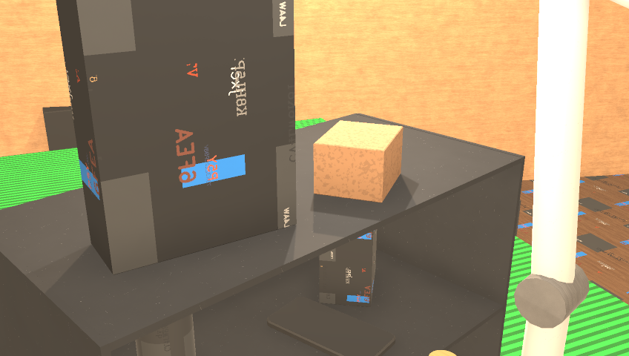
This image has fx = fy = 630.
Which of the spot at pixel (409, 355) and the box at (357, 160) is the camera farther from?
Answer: the spot at pixel (409, 355)
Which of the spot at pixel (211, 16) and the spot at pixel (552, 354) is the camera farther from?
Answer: the spot at pixel (552, 354)
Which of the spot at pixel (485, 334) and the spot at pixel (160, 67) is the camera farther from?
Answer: the spot at pixel (485, 334)
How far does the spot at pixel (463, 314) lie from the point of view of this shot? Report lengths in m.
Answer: About 0.753 metres from the camera.
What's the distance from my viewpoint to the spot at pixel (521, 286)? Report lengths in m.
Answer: Close to 0.837 metres.
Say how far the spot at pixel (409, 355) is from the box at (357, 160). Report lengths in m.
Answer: Around 0.240 metres, point to point.
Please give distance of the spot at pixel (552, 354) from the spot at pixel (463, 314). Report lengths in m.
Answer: 0.193 metres
